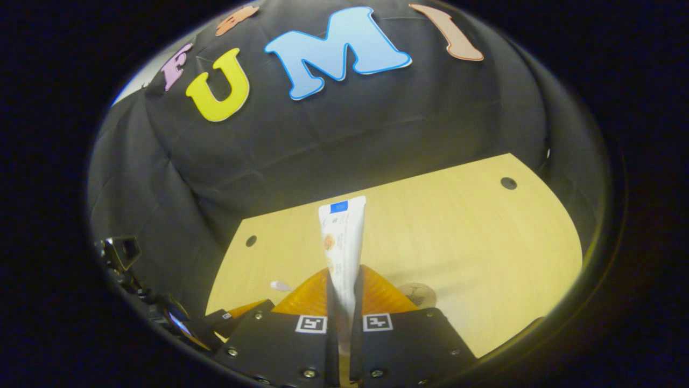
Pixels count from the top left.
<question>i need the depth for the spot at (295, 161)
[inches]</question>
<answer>22.1 inches.</answer>
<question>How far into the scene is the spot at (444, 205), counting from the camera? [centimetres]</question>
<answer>38.5 centimetres.</answer>
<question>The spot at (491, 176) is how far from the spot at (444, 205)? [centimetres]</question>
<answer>20.4 centimetres.</answer>
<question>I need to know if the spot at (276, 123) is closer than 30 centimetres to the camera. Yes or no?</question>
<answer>No.</answer>
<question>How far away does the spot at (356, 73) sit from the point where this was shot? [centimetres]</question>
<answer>33.9 centimetres.</answer>
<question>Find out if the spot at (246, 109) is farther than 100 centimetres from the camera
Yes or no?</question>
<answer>No.</answer>
